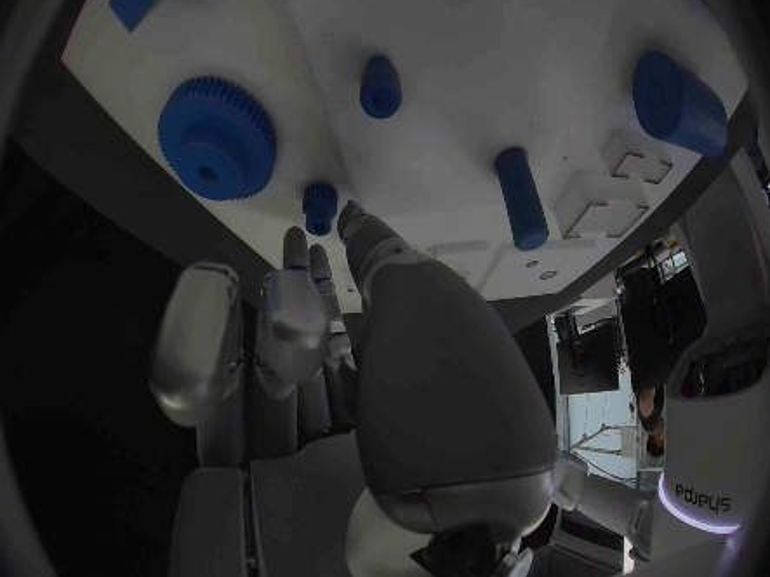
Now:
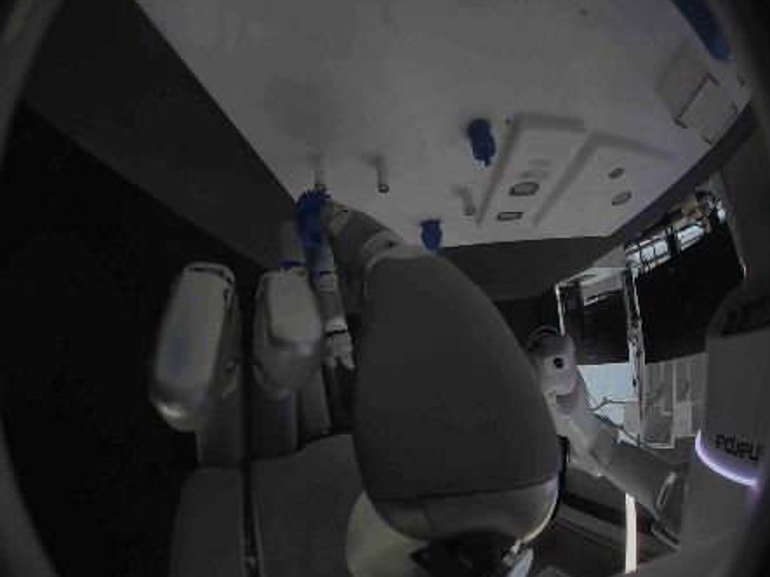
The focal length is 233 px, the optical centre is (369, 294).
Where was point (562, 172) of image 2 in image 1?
[485, 266]
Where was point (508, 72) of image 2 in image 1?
[419, 228]
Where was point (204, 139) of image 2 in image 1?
[234, 254]
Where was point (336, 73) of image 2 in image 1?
[313, 237]
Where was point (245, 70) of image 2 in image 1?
[261, 232]
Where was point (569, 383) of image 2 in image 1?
hidden
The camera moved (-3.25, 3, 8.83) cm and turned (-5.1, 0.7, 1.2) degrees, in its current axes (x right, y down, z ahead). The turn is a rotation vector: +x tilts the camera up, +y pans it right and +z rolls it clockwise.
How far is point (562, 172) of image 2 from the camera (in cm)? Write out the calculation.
Same point in image 1: (485, 266)
Lens distortion: too large to triangulate
Estimated depth ≈ 13.6 cm
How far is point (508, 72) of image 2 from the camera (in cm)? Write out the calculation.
Same point in image 1: (419, 228)
Lens distortion: too large to triangulate
Estimated depth ≈ 8.2 cm
